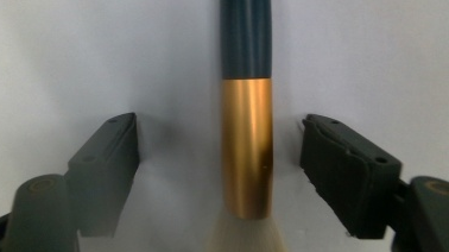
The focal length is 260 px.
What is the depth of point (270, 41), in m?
0.07
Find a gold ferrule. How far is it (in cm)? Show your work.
Location: (246, 96)
Edges: (247, 80), (247, 218)
Size in the image = 218 - 80 = 138 px
Real size: about 4.1 cm
Depth = focal length * real size / size in the image = 260 * 4.1 / 138 = 7.7 cm
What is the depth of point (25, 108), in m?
0.10
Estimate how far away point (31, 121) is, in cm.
10.5
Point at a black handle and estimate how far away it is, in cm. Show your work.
Location: (245, 27)
Edges: (221, 25), (270, 25)
Size in the image = 270 - 221 = 49 px
Real size: about 1.4 cm
Depth = focal length * real size / size in the image = 260 * 1.4 / 49 = 7.4 cm
